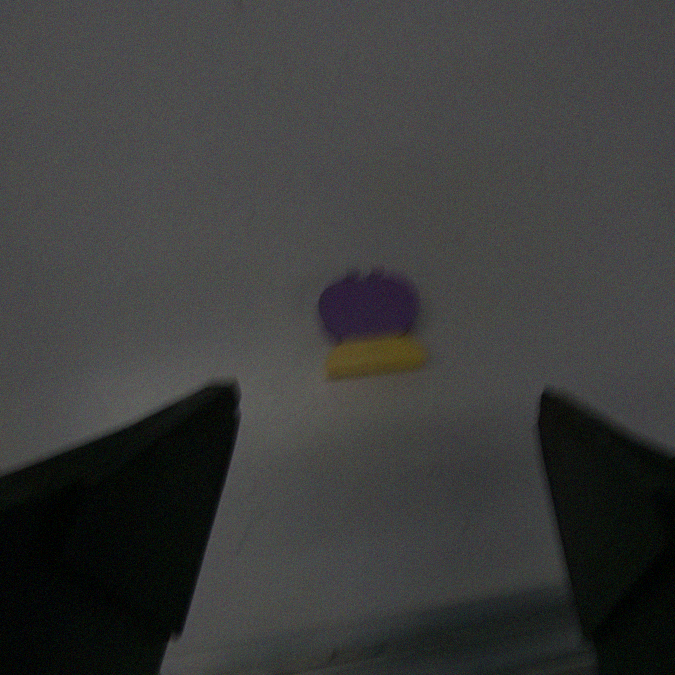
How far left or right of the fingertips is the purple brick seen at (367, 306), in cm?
2.0 left

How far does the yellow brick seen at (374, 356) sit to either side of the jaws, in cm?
1.5 left

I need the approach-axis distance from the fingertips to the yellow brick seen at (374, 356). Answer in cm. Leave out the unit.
12.9

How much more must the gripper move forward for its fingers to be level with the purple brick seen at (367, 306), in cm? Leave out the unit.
15.5

